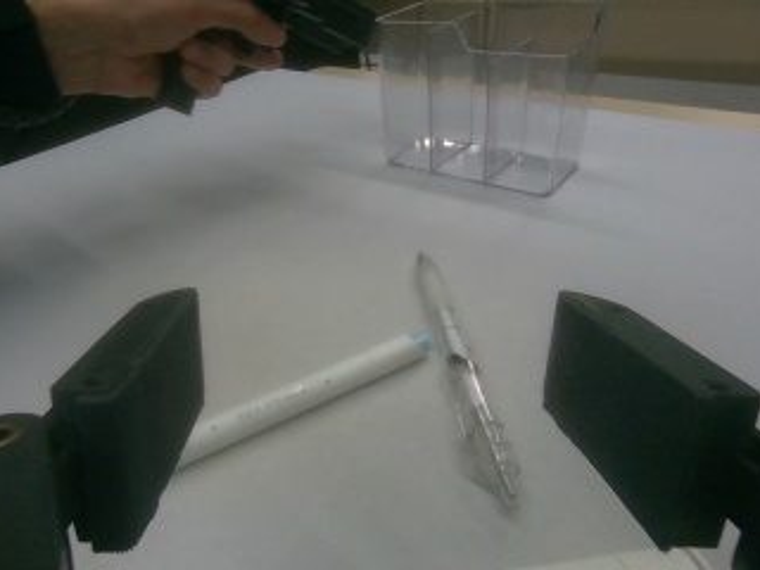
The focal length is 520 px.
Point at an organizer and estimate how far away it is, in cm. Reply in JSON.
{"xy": [485, 62], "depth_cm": 30.3}
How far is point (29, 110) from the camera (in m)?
0.312
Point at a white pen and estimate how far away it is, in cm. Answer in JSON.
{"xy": [485, 445], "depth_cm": 18.7}
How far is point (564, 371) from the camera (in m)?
0.093
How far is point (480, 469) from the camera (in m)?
0.181
